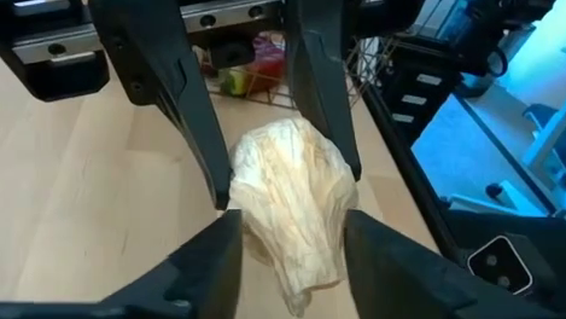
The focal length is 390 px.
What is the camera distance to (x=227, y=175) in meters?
0.119

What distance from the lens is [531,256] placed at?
296 mm

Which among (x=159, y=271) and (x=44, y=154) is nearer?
(x=159, y=271)

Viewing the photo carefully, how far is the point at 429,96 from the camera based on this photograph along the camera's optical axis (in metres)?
0.700

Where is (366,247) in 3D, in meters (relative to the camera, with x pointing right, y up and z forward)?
(0.018, -0.019, 0.087)

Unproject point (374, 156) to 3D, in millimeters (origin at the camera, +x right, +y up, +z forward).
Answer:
(100, 3, 439)

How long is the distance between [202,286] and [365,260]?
39 mm

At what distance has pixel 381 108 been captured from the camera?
0.515 m

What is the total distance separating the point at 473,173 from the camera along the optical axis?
155.3cm

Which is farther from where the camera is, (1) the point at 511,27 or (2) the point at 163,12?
(1) the point at 511,27

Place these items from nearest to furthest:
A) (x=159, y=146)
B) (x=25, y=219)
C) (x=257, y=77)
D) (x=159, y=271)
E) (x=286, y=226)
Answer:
1. (x=159, y=271)
2. (x=286, y=226)
3. (x=25, y=219)
4. (x=159, y=146)
5. (x=257, y=77)

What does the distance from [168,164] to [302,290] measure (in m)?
0.247

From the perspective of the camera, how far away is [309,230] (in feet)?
0.357

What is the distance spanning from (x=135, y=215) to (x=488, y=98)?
1924 millimetres

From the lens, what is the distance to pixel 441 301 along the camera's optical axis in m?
0.062

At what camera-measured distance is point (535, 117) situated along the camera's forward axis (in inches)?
50.33

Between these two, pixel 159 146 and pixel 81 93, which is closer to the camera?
pixel 81 93

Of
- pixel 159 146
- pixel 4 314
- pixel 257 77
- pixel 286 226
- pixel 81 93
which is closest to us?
pixel 4 314

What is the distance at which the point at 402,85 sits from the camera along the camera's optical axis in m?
0.674

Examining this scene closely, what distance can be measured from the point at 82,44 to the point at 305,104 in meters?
0.091

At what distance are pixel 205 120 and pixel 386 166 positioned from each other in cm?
33.8

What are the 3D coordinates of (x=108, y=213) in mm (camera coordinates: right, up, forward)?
(-127, -39, 273)

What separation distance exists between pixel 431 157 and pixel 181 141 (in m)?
1.365
